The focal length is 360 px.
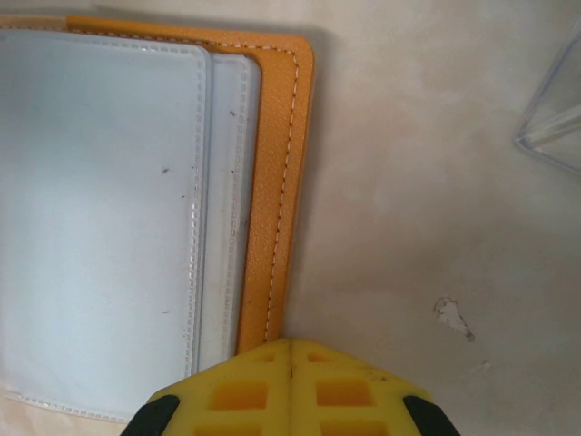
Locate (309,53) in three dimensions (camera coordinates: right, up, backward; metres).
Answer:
(0.004, 0.035, -0.073)

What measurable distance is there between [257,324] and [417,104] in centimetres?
6.2

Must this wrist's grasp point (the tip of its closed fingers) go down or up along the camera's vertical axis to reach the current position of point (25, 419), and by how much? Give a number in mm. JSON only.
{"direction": "down", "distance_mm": 27}

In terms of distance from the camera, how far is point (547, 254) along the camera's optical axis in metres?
0.078

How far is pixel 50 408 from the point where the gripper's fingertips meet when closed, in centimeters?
6.7

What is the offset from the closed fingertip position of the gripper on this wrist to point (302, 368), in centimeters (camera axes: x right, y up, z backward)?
(0.2, 0.5, 1.9)

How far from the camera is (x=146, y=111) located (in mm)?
75

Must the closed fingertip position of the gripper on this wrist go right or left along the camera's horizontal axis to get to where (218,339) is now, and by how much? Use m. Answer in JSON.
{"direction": "left", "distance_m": 0.018}

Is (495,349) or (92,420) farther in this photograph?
(92,420)

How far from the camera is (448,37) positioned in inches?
2.90

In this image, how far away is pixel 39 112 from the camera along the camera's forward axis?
0.256ft

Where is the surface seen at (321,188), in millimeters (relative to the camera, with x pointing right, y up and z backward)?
(7, 8, -84)

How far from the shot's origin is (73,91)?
0.076 meters

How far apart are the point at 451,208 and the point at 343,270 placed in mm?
28

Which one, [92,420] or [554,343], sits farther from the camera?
[92,420]

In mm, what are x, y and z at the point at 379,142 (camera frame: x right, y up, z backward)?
(20, 18, -80)

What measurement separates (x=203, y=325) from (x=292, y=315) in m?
0.022

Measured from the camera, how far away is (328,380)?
7.1 centimetres

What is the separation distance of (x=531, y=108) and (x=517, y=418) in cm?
7.2

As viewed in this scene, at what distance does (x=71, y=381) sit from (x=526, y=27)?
13.4 centimetres

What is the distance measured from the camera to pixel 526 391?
84 millimetres

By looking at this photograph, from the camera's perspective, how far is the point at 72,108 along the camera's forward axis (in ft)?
0.252

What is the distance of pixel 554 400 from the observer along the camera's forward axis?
0.083m

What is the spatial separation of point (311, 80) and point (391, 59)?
0.060 feet

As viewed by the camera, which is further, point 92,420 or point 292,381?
point 92,420
